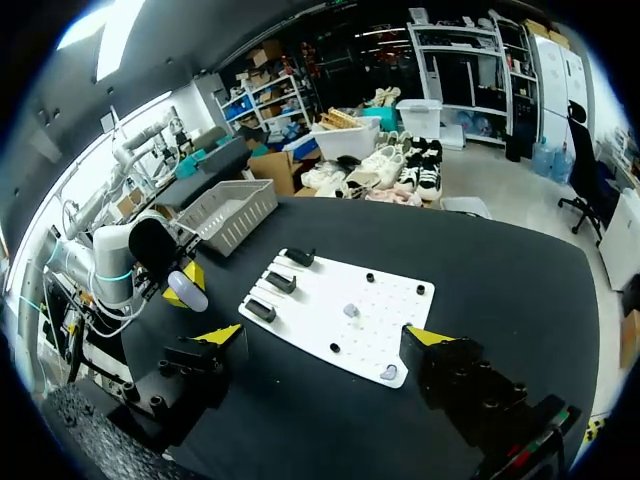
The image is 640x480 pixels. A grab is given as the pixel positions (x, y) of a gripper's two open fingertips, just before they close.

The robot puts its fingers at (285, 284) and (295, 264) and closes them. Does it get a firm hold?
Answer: No

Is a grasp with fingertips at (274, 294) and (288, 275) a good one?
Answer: Yes

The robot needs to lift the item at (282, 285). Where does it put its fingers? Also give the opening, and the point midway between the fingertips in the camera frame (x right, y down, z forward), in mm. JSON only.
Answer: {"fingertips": [[277, 296], [289, 276]], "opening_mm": 44, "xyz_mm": [-70, 61, 356]}

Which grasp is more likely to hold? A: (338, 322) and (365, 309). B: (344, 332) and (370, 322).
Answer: A

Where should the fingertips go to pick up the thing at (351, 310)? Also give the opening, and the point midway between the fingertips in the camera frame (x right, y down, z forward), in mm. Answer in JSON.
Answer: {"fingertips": [[339, 322], [365, 311]], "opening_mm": 38, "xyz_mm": [39, 91, 280]}

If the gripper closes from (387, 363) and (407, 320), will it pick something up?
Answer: No

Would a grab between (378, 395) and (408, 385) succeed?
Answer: No

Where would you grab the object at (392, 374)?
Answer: [[379, 368], [400, 385]]

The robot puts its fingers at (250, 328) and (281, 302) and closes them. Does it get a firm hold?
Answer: Yes

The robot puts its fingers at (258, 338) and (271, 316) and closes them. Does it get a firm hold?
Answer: No

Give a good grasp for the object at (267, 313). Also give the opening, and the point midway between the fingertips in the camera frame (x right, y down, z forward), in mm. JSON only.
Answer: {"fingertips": [[259, 326], [272, 305]], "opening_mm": 43, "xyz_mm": [-97, 107, 330]}

